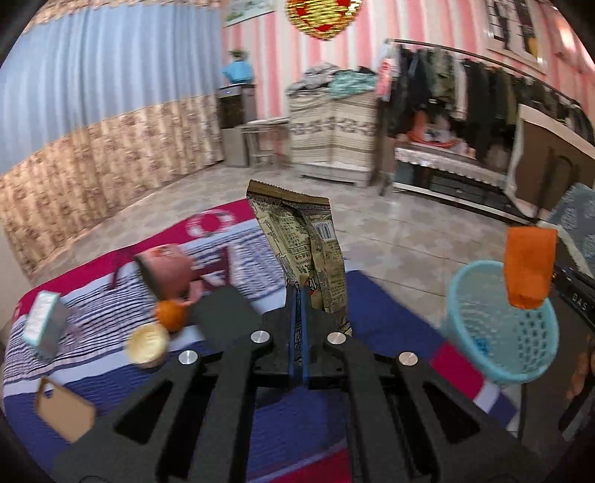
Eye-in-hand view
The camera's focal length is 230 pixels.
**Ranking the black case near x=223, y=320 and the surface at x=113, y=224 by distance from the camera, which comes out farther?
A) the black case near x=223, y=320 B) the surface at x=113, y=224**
B) the surface at x=113, y=224

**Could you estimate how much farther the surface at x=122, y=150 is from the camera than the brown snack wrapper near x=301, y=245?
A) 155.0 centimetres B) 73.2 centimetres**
A) 155.0 centimetres

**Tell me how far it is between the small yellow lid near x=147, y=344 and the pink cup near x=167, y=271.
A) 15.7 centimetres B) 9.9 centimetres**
B) 9.9 centimetres

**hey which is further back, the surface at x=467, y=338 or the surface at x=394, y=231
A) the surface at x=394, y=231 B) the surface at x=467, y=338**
A) the surface at x=394, y=231

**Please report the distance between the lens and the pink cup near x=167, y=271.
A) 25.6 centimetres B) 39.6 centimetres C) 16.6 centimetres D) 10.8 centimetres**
A) 25.6 centimetres

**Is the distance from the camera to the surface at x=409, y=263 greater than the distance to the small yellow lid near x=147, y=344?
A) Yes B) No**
A) Yes

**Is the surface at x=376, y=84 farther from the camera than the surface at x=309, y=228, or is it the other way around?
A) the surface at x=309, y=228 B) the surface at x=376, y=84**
B) the surface at x=376, y=84

